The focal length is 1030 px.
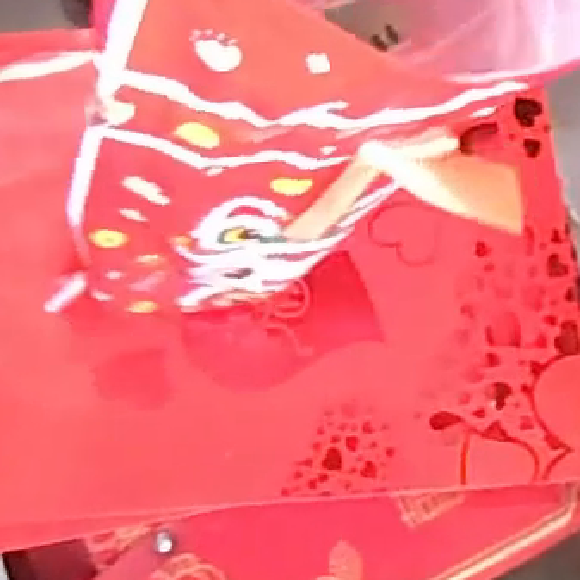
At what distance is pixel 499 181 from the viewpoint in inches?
10.14

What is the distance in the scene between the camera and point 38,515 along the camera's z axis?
1.275 feet

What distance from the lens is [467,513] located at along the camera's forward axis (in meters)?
0.41

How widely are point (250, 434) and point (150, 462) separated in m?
0.04

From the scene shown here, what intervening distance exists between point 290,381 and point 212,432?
0.120 ft

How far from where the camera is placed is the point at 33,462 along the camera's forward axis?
391mm

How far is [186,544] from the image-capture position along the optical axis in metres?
0.41

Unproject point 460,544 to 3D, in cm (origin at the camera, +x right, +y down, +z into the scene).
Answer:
(6.7, 10.0, 41.2)

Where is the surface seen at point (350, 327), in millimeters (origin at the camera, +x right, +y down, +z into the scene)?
(24, 15, 414)

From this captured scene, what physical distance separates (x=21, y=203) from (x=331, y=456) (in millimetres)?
158

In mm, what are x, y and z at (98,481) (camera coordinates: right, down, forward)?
(-73, 73, 393)

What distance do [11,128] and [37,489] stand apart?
5.69 inches

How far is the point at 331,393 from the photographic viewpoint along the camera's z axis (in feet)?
1.34

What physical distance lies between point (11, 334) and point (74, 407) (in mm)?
37

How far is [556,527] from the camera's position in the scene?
1.354 feet

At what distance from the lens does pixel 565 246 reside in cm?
42.3

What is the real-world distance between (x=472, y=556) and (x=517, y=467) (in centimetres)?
4.0

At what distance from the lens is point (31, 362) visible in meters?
0.40
